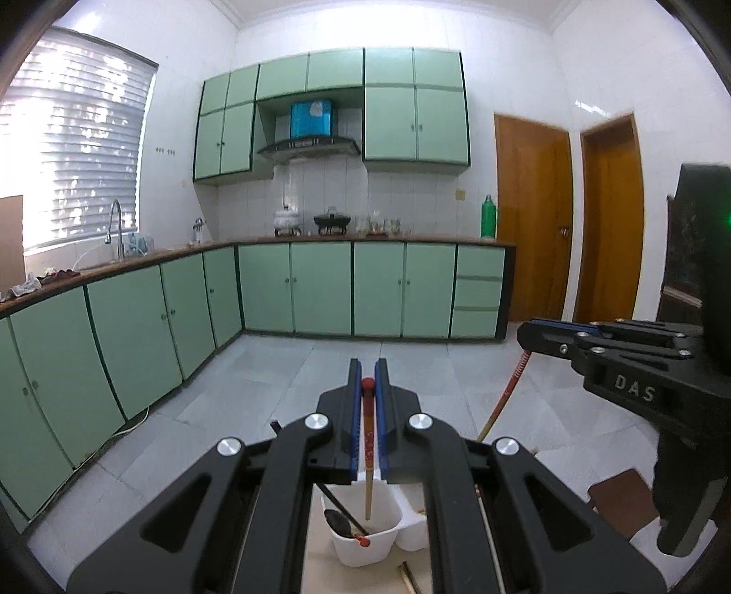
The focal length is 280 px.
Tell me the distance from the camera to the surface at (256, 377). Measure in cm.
158 cm
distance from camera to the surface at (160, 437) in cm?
94 cm
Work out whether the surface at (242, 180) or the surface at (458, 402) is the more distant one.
The surface at (242, 180)
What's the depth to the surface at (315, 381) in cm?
158 cm
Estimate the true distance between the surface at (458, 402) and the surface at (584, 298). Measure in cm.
205 cm
